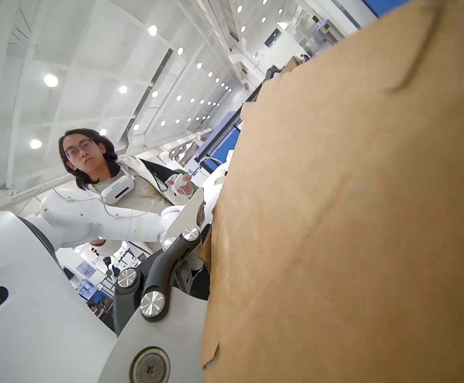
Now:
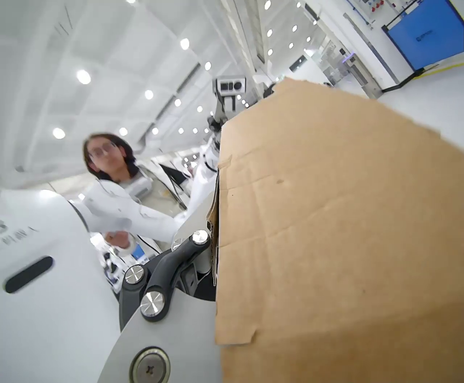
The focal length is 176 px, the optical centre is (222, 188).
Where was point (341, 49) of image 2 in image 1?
[314, 17]
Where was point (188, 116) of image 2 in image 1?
[168, 106]
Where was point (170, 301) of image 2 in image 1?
on the gripper
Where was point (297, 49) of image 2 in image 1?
[270, 22]
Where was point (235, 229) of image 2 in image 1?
moved
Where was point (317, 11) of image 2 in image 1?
out of view
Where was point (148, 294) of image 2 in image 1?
on the gripper
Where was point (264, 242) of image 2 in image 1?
moved
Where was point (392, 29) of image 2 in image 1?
out of view
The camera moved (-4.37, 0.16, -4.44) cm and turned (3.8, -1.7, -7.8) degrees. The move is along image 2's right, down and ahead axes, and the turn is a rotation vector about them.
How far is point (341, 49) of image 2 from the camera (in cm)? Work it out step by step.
Match in image 1: (314, 17)
Lens distortion: too large to triangulate
Estimated depth ≈ 326.7 cm
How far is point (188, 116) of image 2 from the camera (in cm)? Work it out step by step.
Match in image 1: (168, 106)
Lens distortion: small
With the camera's turn undone = (168, 106) rotated by (-3.8, 1.7, 7.8) degrees = (186, 114)
Shift in x = 186 - 188 = -2 px, too small to triangulate
Estimated depth ≈ 504.5 cm
